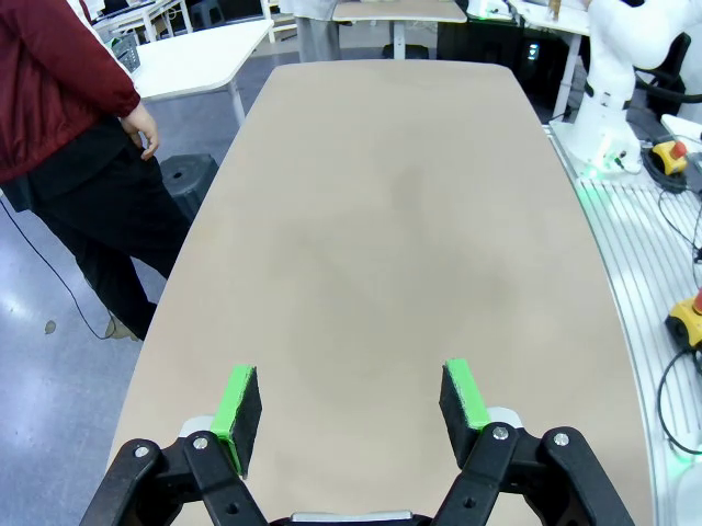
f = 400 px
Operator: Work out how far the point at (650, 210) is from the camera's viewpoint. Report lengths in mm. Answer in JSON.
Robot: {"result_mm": 721}
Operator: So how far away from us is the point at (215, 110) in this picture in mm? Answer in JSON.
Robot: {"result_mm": 2613}
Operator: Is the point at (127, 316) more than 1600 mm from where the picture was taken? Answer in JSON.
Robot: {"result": false}
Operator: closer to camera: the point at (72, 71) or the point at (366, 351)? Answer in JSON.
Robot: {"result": "point at (366, 351)"}
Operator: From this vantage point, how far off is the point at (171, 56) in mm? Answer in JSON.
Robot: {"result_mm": 1140}
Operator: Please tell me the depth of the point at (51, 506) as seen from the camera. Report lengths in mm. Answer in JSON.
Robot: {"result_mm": 1019}
